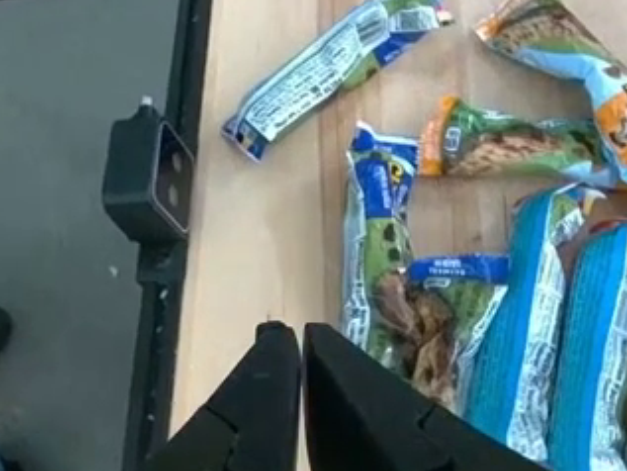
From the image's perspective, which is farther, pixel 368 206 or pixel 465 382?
pixel 368 206

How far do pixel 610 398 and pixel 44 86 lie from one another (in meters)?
1.442

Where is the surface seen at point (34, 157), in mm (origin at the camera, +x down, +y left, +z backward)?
(-170, 607, -1354)

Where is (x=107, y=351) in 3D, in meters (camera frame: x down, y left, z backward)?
(0.214, 0.381, -1.158)

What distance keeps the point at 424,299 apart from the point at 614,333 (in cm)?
7.2

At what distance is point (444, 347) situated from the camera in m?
0.251

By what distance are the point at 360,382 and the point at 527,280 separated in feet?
0.644

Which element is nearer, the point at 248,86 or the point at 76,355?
the point at 248,86

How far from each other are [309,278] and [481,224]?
0.272 ft

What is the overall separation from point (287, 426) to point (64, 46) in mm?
1589

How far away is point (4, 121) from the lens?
55.30 inches

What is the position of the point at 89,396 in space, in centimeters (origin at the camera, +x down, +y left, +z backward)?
(29.1, 40.4, -112.7)

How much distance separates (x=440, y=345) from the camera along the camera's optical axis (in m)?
0.251

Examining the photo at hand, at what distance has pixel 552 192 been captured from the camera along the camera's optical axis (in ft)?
0.890

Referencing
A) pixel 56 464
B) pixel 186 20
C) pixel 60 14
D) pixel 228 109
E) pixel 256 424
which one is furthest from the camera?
pixel 60 14

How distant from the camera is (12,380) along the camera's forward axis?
1.157 meters

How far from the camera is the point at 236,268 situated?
0.309 meters

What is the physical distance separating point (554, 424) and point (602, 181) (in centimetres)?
11.1

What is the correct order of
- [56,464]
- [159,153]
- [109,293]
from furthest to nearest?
[109,293] → [56,464] → [159,153]

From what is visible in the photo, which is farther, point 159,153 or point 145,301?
point 145,301

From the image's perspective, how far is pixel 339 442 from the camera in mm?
80

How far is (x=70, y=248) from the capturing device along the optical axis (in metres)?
1.255

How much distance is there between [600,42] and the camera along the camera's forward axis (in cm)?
33.8
